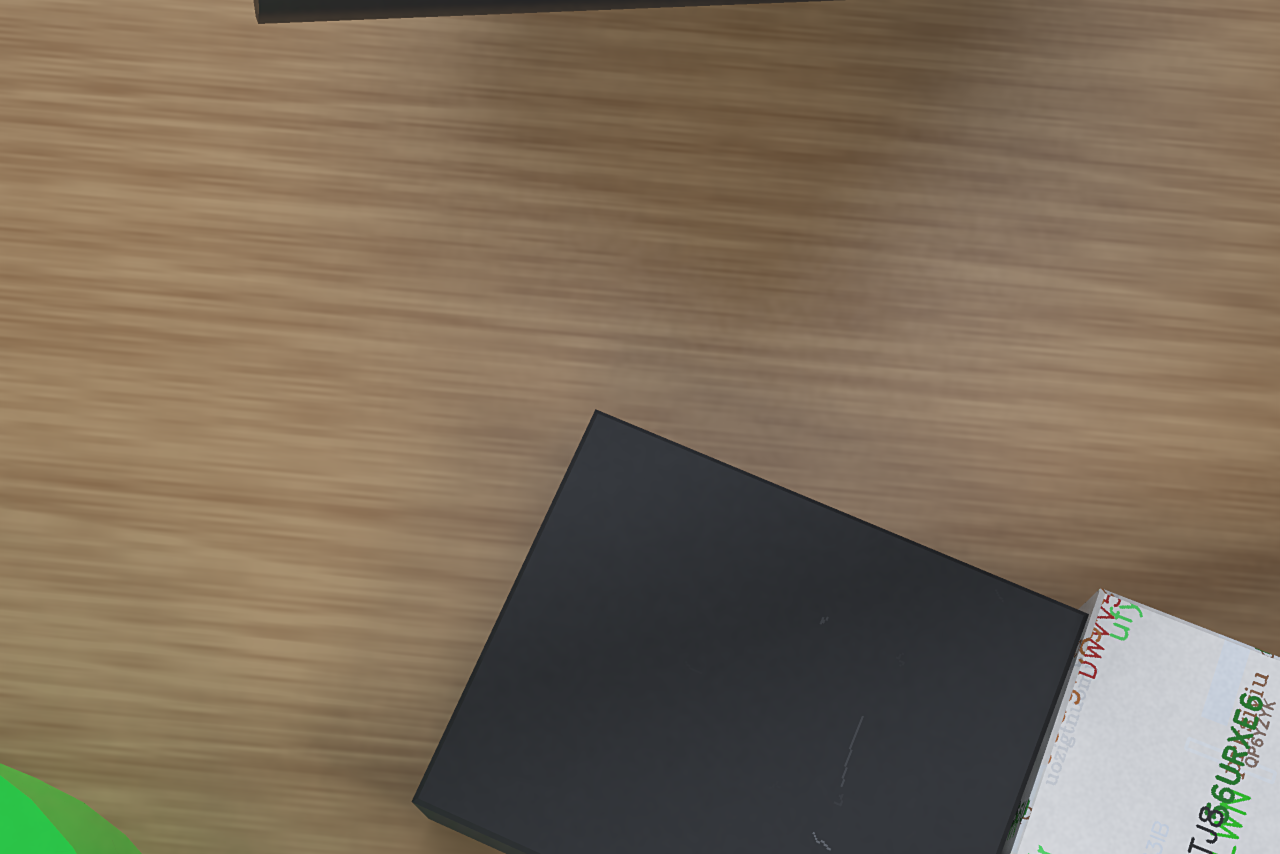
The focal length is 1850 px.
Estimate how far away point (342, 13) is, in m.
0.194
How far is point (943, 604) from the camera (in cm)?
28.2
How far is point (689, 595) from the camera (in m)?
0.283
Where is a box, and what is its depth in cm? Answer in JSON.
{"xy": [743, 676], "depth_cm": 27.9}
